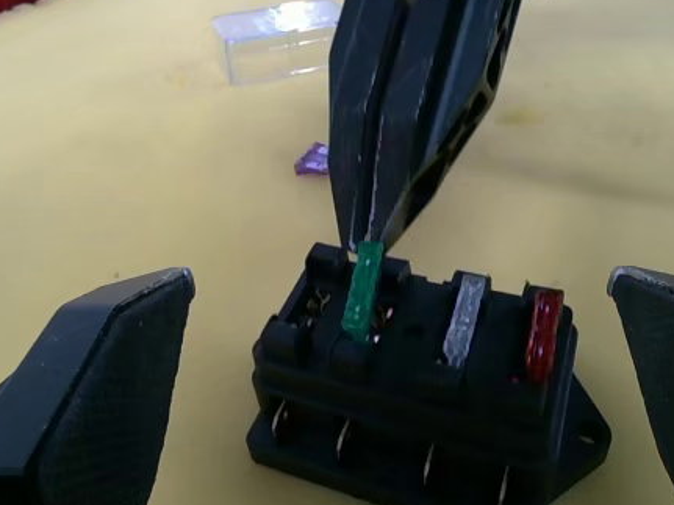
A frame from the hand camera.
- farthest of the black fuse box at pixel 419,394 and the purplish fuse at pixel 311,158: the purplish fuse
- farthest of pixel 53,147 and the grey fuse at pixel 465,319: pixel 53,147
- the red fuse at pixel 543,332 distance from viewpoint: 11.7cm
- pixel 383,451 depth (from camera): 13.2cm
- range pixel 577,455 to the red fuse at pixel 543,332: 3.1cm
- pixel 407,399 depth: 11.9cm
